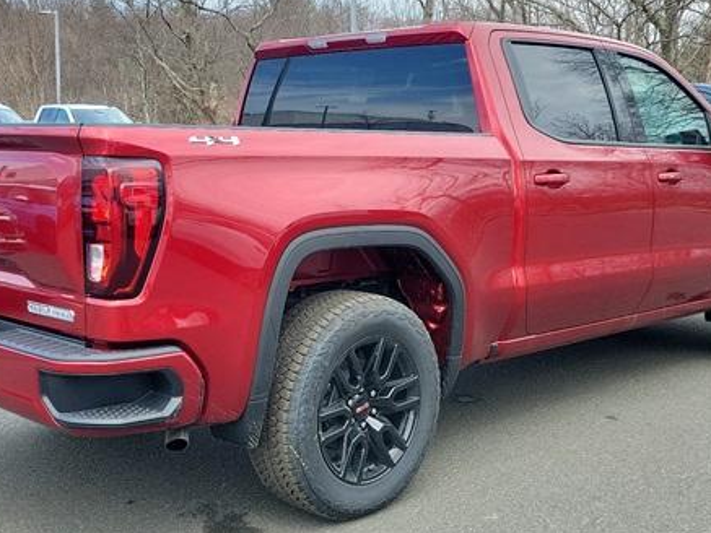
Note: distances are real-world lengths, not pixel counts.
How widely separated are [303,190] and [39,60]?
1628 inches

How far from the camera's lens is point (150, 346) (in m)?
2.86

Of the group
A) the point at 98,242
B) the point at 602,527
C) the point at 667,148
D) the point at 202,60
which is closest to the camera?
the point at 98,242

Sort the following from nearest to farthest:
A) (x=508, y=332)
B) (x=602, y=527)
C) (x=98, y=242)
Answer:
(x=98, y=242) < (x=602, y=527) < (x=508, y=332)

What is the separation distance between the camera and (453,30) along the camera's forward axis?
408cm

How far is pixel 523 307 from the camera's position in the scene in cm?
407

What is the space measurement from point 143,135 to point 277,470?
4.11 ft

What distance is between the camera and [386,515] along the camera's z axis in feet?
11.6

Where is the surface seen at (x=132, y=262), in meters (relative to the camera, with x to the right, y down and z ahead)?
(-0.67, -0.01, 2.79)

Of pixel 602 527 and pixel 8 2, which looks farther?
pixel 8 2

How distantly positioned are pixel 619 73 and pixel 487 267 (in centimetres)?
155

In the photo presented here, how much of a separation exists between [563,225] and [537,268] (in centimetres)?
25

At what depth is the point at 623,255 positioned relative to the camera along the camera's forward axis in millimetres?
4543

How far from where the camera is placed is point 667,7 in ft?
51.1

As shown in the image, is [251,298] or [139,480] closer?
[251,298]

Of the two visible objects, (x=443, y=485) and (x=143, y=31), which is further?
(x=143, y=31)

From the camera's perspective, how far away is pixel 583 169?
427cm

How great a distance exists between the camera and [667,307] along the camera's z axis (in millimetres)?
4998

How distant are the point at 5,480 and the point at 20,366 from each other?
1247mm

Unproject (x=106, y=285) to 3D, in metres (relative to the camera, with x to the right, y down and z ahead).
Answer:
(-0.75, 0.06, 2.80)

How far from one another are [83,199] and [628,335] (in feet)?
15.2

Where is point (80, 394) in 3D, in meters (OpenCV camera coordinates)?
(-0.83, 0.39, 2.84)

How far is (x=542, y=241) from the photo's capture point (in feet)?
13.5
